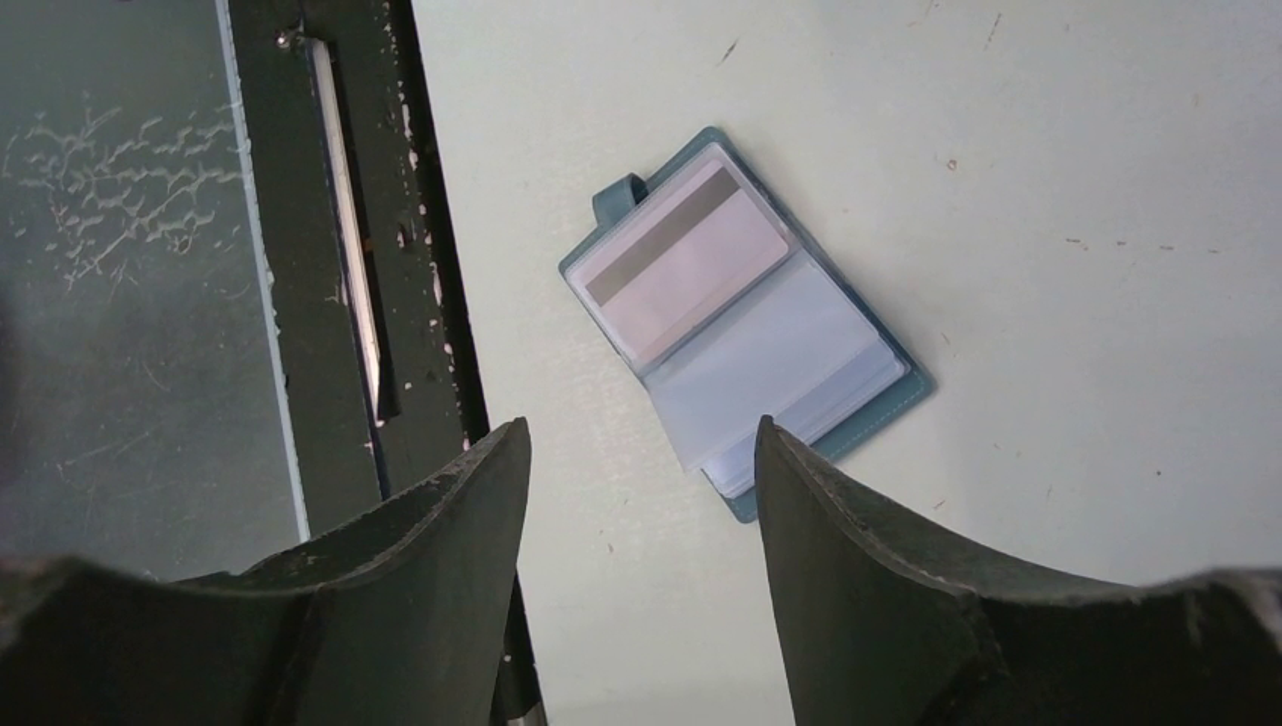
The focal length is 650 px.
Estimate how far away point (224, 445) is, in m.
0.409
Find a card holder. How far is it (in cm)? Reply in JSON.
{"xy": [741, 328], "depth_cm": 29.3}
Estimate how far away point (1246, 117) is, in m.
0.243
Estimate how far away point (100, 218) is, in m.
0.456
